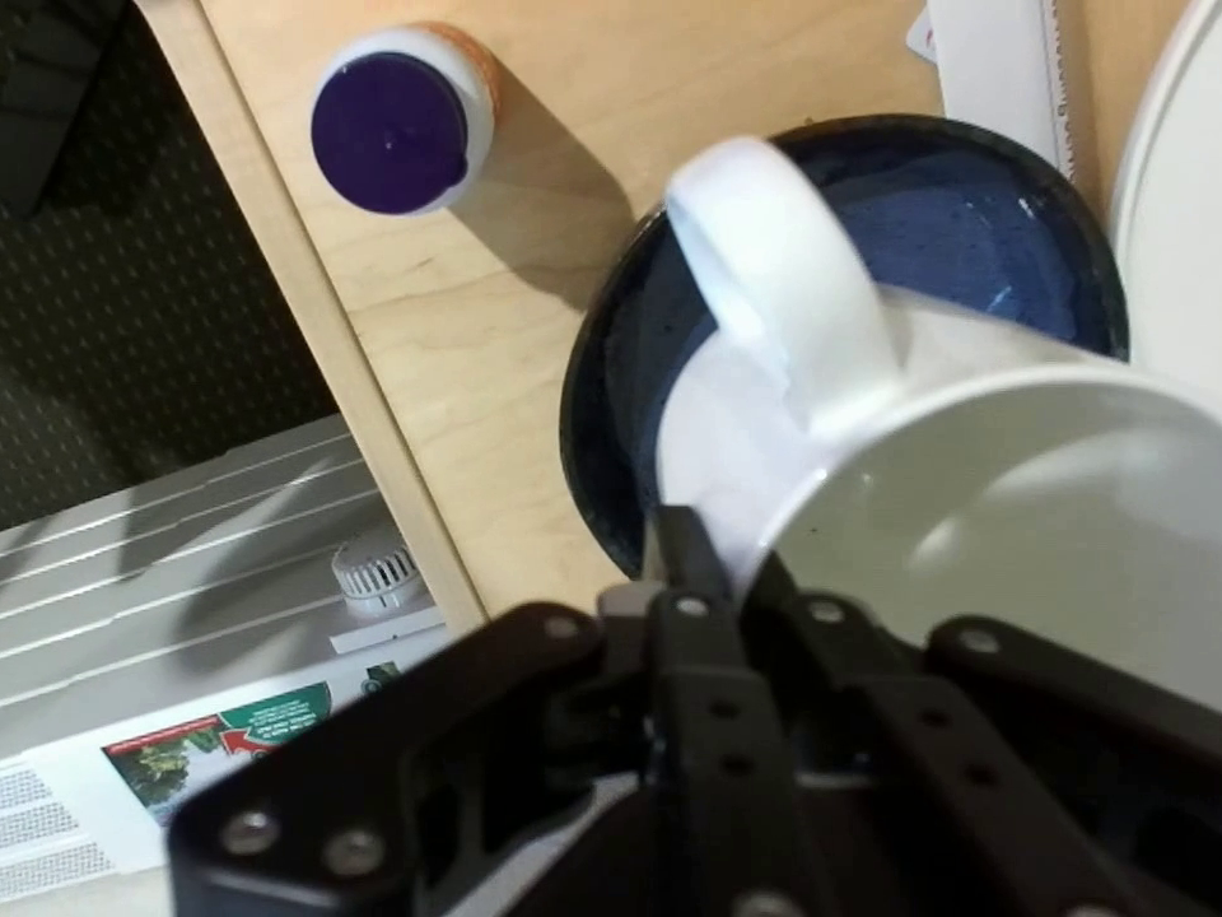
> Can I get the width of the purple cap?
4.0 cm.
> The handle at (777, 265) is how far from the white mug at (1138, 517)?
9.6 cm.
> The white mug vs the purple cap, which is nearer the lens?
The white mug.
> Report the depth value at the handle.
14.6 cm.
